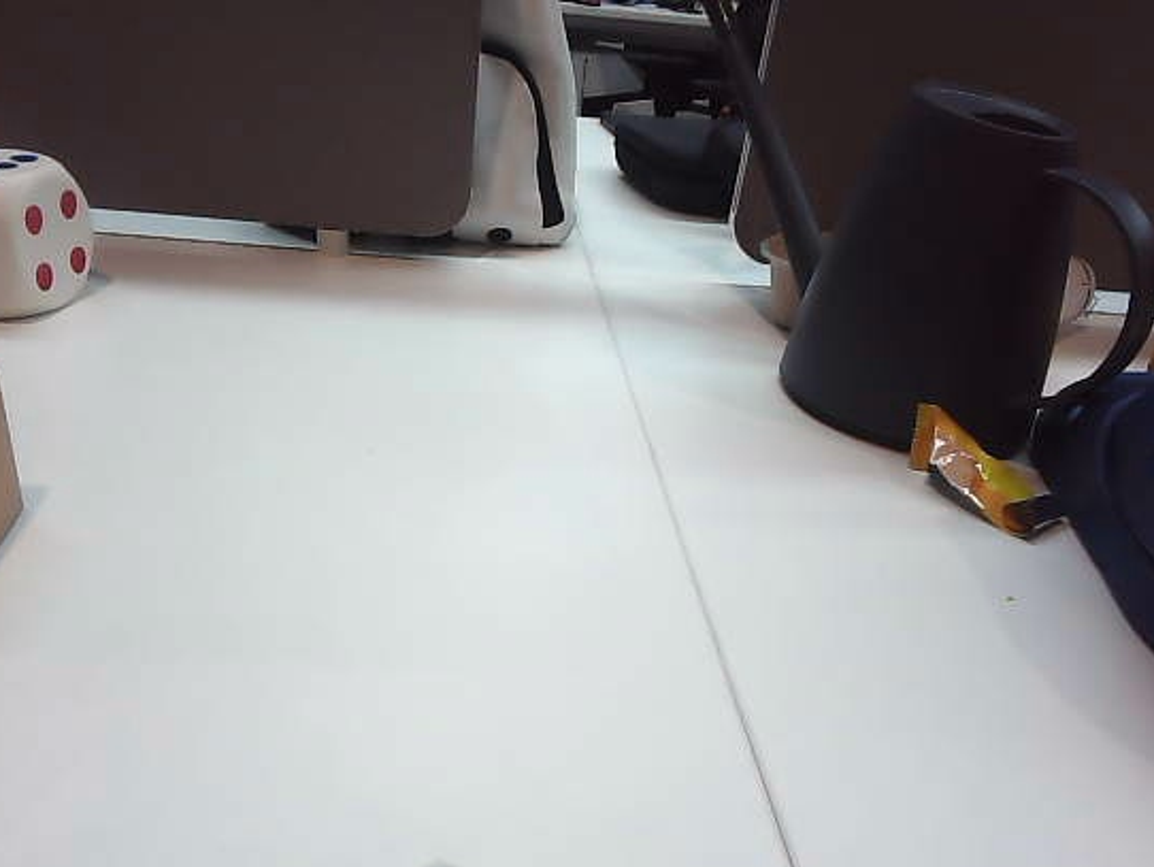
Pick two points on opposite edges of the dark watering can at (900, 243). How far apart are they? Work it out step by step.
Physical span ≈ 18.5 cm
Opposite edges: (838, 426), (955, 86)
Apparent span = sqrt((955 - 838)^2 + (426 - 86)^2) = 360 px
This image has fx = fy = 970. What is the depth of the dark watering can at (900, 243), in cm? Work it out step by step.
Depth = focal length * physical span / apparent span = 970 * 18.5 / 360 = 49.8 cm
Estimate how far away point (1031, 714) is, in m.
0.349
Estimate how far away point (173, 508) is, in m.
0.412
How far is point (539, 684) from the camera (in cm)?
33.7
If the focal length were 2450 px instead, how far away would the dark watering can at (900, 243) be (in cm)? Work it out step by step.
Depth = focal length * physical span / apparent span = 2450 * 18.5 / 360 = 125.9 cm
